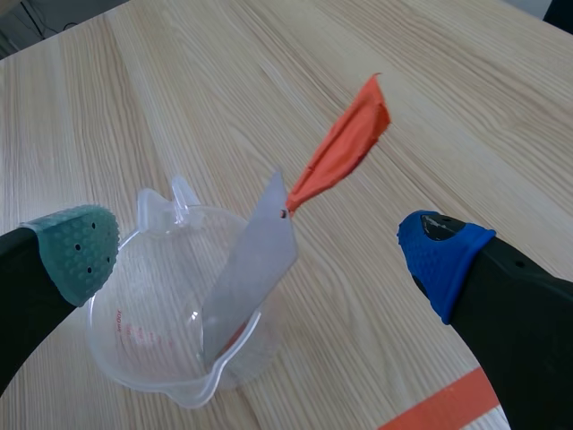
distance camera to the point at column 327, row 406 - 0.21 metres
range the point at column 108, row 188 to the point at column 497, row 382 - 0.35 metres
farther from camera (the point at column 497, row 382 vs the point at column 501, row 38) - the point at column 501, row 38
